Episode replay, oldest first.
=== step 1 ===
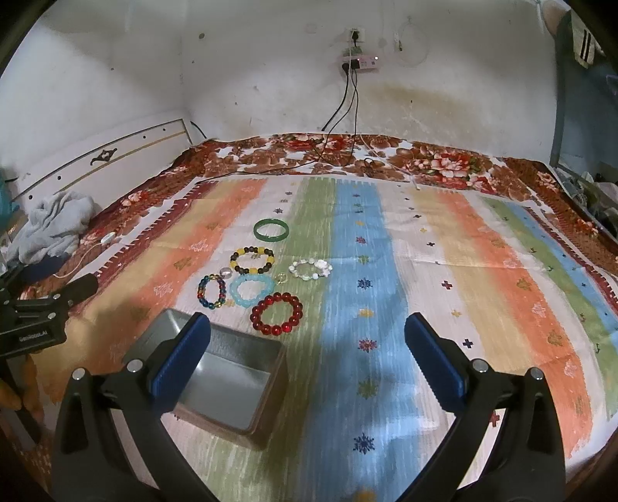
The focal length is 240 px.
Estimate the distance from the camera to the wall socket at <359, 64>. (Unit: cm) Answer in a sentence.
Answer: In this image, the depth of the wall socket at <359, 64> is roughly 75.8 centimetres.
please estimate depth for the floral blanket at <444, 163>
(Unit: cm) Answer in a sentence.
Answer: From the lens, the floral blanket at <444, 163> is about 81.6 centimetres away.
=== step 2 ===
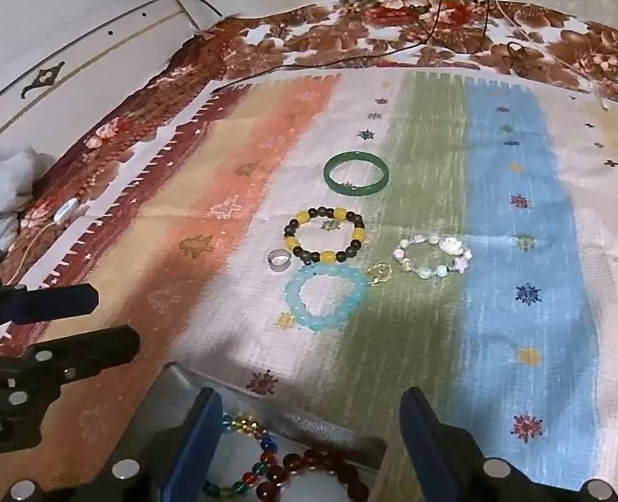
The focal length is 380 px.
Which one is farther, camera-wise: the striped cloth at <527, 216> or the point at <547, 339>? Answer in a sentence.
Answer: Out of the striped cloth at <527, 216> and the point at <547, 339>, the one further from the camera is the striped cloth at <527, 216>.
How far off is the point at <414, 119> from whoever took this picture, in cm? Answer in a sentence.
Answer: The distance from the camera to the point at <414, 119> comes out to 49.3 centimetres.
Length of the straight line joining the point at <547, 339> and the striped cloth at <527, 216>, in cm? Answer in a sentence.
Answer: Between the point at <547, 339> and the striped cloth at <527, 216>, the distance is 14.0 centimetres.
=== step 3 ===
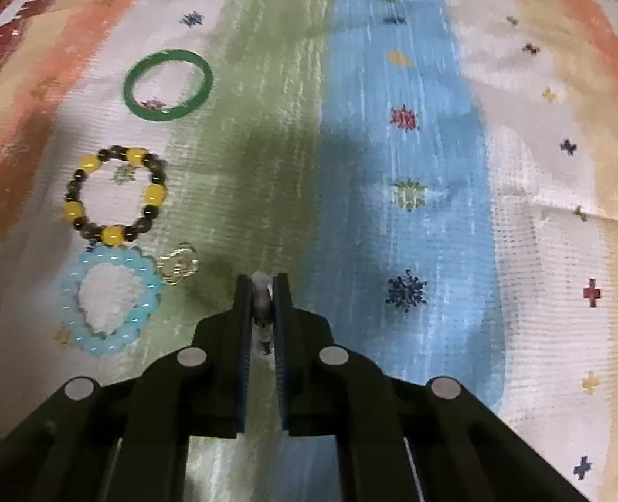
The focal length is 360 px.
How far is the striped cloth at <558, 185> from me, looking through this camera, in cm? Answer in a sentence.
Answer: Relative to the camera, the striped cloth at <558, 185> sits at a depth of 21.3 centimetres.
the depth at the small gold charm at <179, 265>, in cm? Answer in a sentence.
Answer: The distance from the camera to the small gold charm at <179, 265> is 19.8 centimetres.
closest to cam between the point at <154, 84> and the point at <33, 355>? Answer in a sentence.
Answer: Of the point at <154, 84> and the point at <33, 355>, the one in front from the camera's view is the point at <33, 355>.
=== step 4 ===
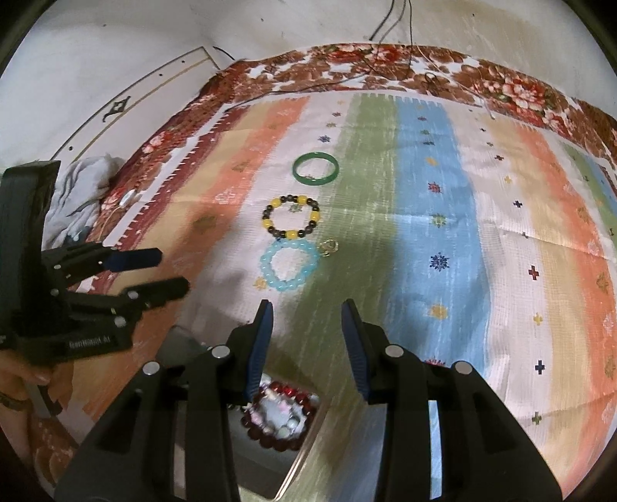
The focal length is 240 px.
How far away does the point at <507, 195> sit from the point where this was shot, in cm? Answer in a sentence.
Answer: The image puts the point at <507, 195> at a depth of 25.8 centimetres.
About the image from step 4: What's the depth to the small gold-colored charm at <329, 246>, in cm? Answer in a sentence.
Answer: The small gold-colored charm at <329, 246> sits 27.5 centimetres from the camera.
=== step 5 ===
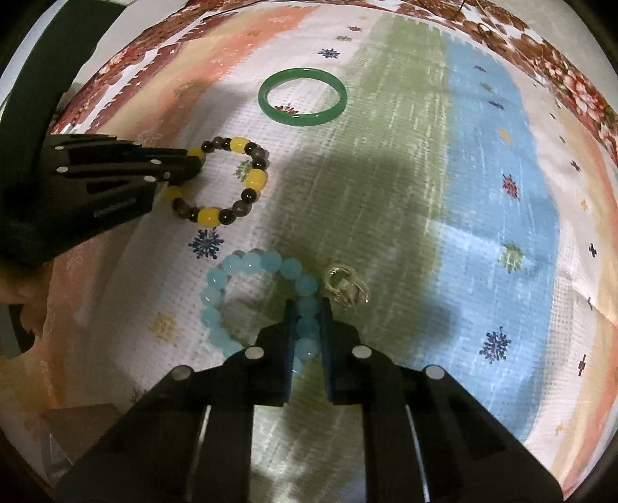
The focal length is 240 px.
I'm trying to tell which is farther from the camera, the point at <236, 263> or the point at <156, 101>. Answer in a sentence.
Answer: Ranking the point at <236, 263> and the point at <156, 101> by depth, the farther comes out as the point at <156, 101>.
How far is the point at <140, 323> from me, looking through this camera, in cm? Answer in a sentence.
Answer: Along the camera's viewing axis, the point at <140, 323> is 11.7 centimetres out.
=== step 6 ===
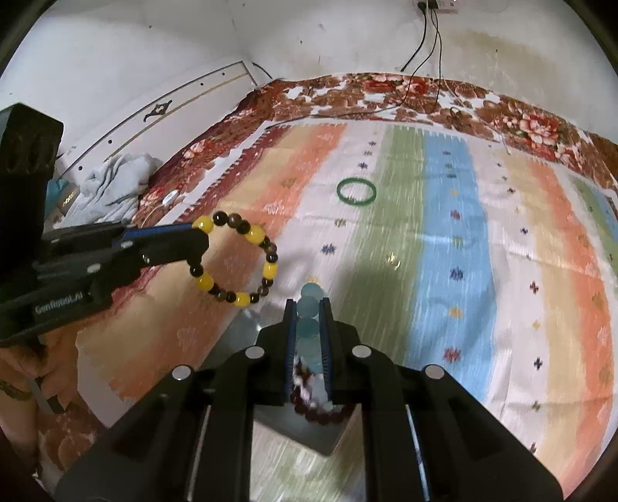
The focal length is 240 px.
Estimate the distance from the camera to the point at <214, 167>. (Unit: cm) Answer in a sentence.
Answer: From the lens, the point at <214, 167> is about 60.1 centimetres away.
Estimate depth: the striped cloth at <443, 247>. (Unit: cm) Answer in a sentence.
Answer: From where the picture was taken, the striped cloth at <443, 247> is about 30.9 centimetres away.
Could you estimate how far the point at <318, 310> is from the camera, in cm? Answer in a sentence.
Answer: From the lens, the point at <318, 310> is about 11.8 centimetres away.
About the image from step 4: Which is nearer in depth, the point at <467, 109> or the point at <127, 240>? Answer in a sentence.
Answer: Between the point at <127, 240> and the point at <467, 109>, the nearer to the camera turns out to be the point at <127, 240>.
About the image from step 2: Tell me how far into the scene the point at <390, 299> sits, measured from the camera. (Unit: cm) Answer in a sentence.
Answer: In camera coordinates, the point at <390, 299> has a depth of 29.5 centimetres.
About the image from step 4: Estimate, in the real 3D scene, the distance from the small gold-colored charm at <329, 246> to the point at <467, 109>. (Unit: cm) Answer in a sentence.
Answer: As the crow flies, the small gold-colored charm at <329, 246> to the point at <467, 109> is 53.0 centimetres.
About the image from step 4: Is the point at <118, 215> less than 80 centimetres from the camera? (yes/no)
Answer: Yes
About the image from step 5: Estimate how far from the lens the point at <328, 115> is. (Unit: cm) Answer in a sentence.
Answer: Measured from the camera, the point at <328, 115> is 15.8 centimetres away.
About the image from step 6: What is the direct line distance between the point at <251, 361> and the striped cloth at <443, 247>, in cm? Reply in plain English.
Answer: Straight-line distance, the point at <251, 361> to the striped cloth at <443, 247>: 32.3 centimetres.
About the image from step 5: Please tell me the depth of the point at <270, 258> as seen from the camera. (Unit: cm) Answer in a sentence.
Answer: From the lens, the point at <270, 258> is about 12.5 centimetres away.
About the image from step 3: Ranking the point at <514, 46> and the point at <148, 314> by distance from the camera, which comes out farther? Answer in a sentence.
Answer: Between the point at <514, 46> and the point at <148, 314>, the one lying at greater depth is the point at <514, 46>.
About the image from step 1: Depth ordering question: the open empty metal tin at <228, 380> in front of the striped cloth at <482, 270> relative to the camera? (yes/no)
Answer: Yes
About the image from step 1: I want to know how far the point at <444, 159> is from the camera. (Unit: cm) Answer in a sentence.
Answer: Seen from the camera, the point at <444, 159> lies at a depth of 82.1 centimetres.
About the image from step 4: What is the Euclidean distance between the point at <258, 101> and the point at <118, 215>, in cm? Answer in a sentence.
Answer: The distance separating the point at <258, 101> and the point at <118, 215> is roughly 50.3 centimetres.
